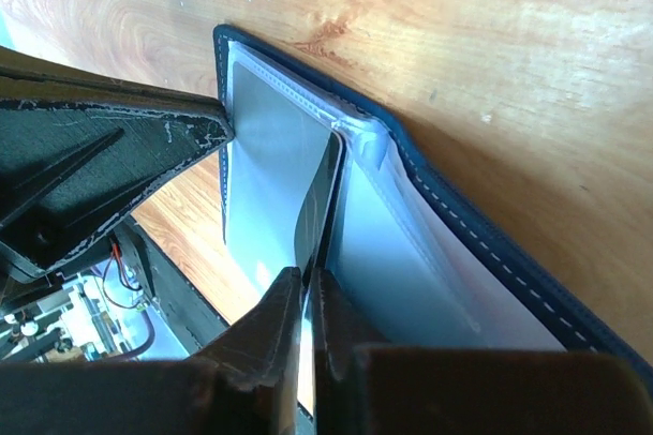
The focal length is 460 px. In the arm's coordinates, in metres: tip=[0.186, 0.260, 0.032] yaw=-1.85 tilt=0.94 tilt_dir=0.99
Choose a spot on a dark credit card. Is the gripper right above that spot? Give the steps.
Dark credit card: pixel (324, 209)
Going straight down, the gripper lands at: (337, 250)
Error right in the image ≈ 0.010 m (measured in the arm's xy plane; from this camera angle, the point appears left of the landing spot)
Error up in the image ≈ 0.029 m
Image right, in the arm's axes = (cos(yaw), sin(yaw)) = (cos(-1.85), sin(-1.85)) = (-0.276, -0.961)
Image up, in the arm's axes = (-sin(yaw), cos(yaw)) = (0.961, -0.276)
Move = error right · image right + error up · image up = 0.010 · (-0.276, -0.961) + 0.029 · (0.961, -0.276) = (0.025, -0.018) m
Goal = tip + move = (0.186, 0.260) + (0.025, -0.018) = (0.211, 0.242) m
Length of the move = √(0.025² + (-0.018)²) = 0.031 m
Lined up (within 0.02 m)? 0.031 ≥ 0.02, so no
